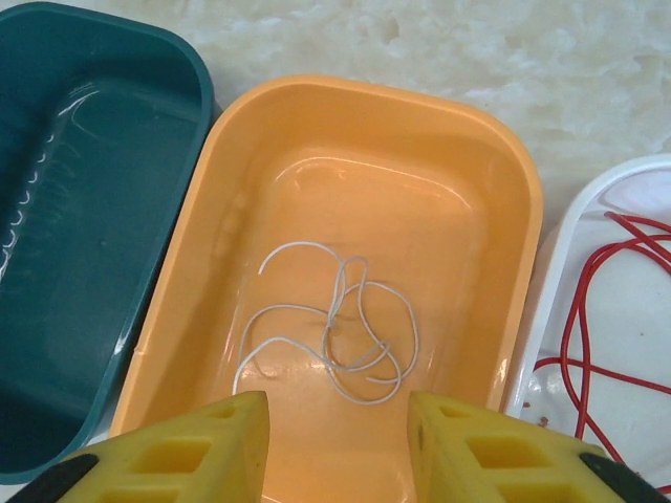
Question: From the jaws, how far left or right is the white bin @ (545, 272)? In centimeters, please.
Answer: 8.9 cm to the right.

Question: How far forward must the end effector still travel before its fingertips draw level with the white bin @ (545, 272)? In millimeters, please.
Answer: 85 mm.

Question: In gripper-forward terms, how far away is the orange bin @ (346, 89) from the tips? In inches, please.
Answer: 5.8 in.

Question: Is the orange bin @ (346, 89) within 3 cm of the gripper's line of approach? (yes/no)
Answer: No.

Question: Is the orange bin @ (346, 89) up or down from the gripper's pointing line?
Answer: Up.

